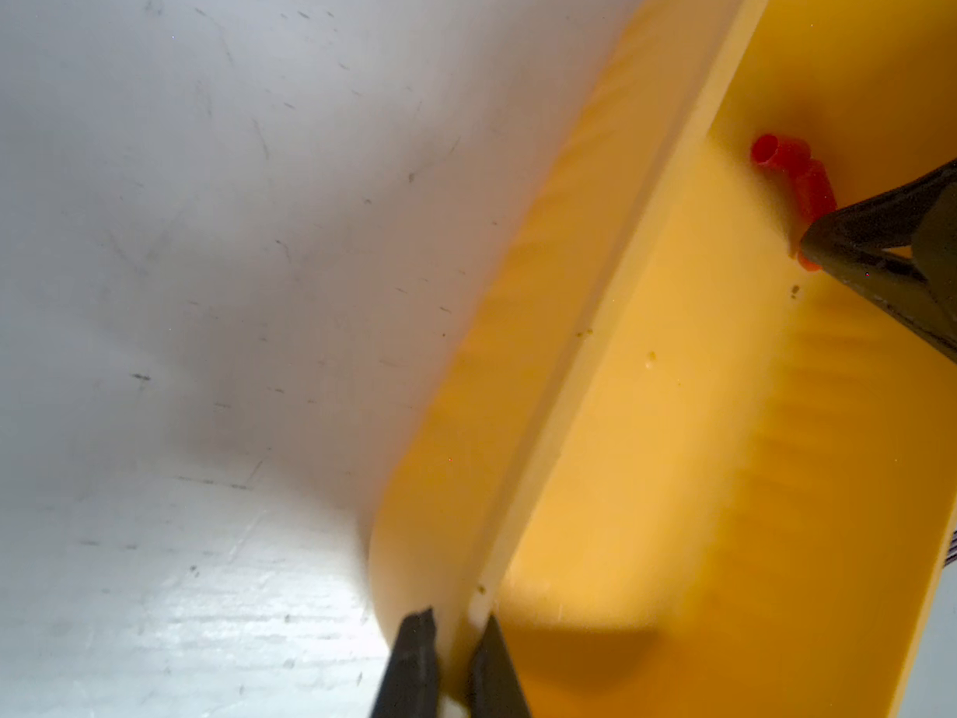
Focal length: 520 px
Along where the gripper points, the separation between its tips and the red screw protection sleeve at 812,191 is fourteen centimetres.
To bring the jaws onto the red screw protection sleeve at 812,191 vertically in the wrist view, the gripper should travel four centimetres up.
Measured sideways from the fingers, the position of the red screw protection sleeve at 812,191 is fourteen centimetres right.
